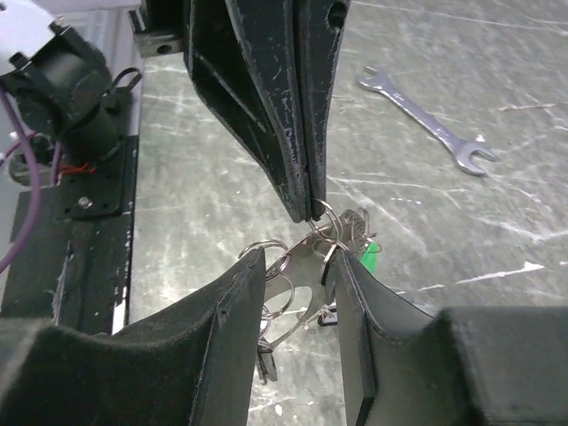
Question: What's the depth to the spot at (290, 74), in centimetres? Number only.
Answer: 13.0

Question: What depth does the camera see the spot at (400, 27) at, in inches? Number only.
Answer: 23.6

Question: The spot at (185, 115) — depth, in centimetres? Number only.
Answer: 52.2

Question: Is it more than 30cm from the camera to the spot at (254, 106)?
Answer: nope

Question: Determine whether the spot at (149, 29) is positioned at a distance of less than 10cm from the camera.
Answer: nope

